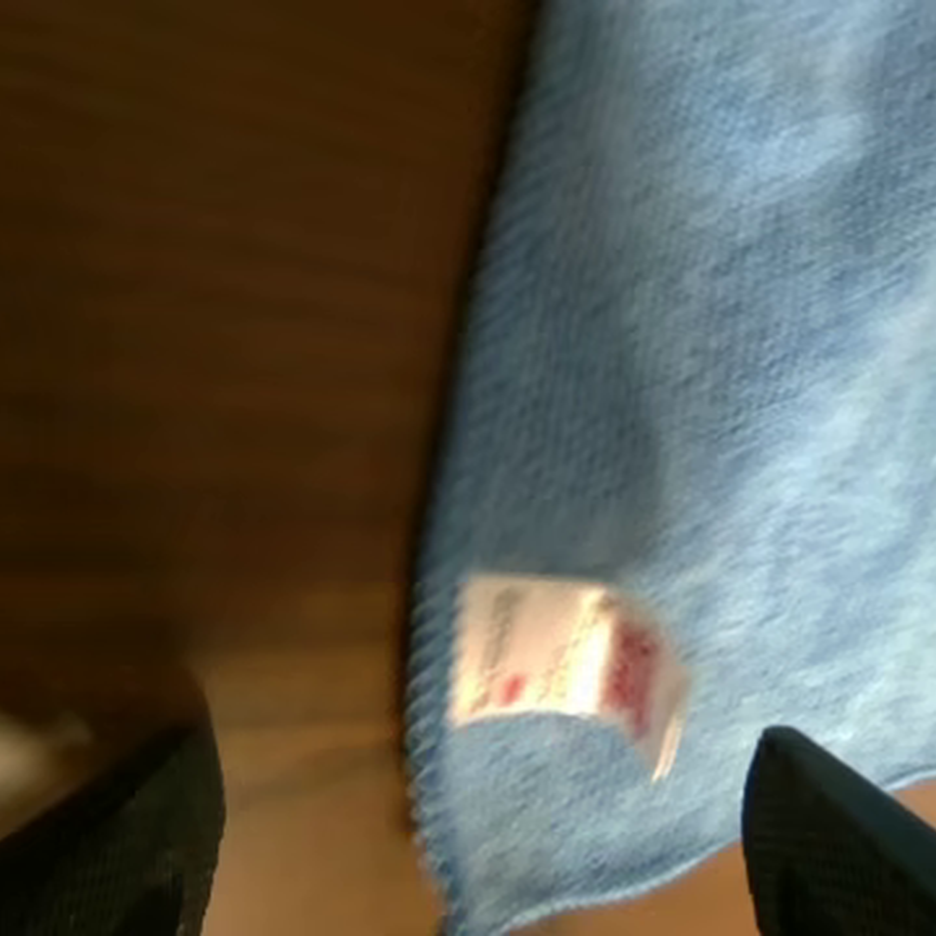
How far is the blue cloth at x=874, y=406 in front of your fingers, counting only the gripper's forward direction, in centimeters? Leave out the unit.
5.7

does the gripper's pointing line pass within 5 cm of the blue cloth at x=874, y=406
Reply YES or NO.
NO.

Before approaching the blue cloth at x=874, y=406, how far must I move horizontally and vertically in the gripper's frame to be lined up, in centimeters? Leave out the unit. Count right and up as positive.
6.6, 2.1

